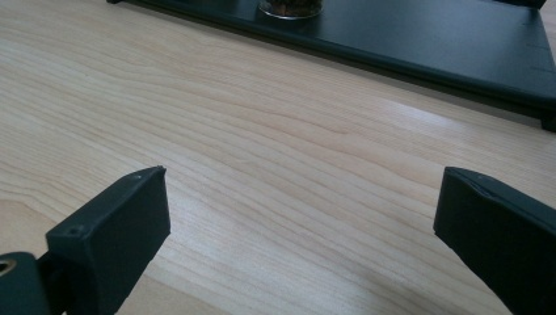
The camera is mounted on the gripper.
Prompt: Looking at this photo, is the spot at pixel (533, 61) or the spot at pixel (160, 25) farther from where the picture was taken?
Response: The spot at pixel (160, 25).

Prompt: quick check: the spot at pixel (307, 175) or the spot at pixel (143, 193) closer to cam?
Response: The spot at pixel (143, 193).

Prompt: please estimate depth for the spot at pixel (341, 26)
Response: 0.24 metres.

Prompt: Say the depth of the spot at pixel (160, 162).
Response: 0.15 metres.

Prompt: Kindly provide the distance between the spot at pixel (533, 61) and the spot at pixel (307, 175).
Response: 0.21 metres.

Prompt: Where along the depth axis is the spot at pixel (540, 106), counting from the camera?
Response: 0.18 metres.

